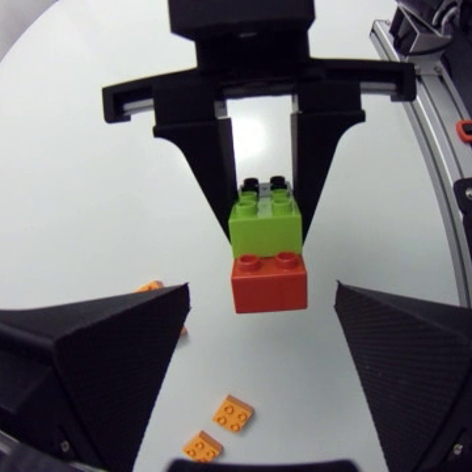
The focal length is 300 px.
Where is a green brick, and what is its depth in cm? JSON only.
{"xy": [266, 227], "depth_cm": 12.8}
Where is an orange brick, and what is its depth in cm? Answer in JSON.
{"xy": [231, 417], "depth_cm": 25.5}
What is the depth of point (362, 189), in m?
0.33
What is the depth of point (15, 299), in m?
0.32
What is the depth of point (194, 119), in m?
0.13
